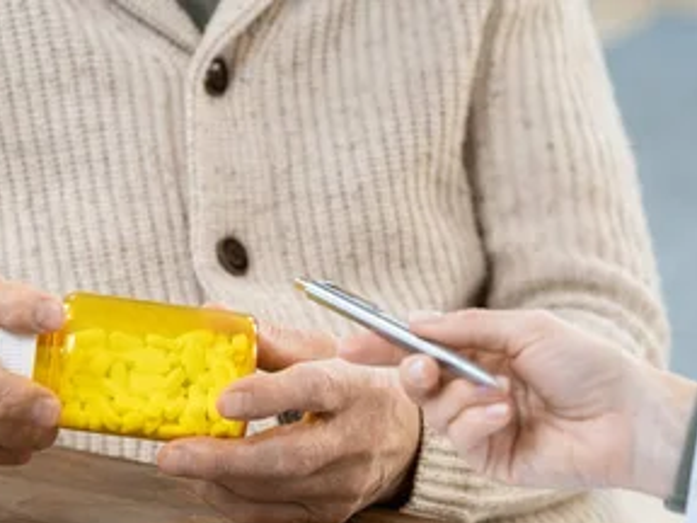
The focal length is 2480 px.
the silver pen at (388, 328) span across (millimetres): 10
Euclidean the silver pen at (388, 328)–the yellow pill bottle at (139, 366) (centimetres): 11.7
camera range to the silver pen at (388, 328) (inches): 43.8
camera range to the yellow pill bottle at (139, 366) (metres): 1.138
